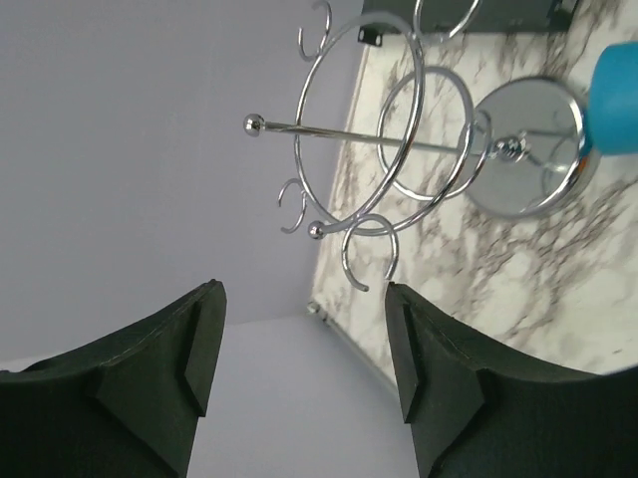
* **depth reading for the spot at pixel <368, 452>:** 52 cm
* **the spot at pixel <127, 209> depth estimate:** 55 cm
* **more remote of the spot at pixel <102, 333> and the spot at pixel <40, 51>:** the spot at pixel <102, 333>
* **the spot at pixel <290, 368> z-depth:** 65 cm
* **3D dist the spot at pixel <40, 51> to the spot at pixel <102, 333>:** 38 cm
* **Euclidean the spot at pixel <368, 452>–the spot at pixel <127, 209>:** 47 cm
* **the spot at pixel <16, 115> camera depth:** 44 cm
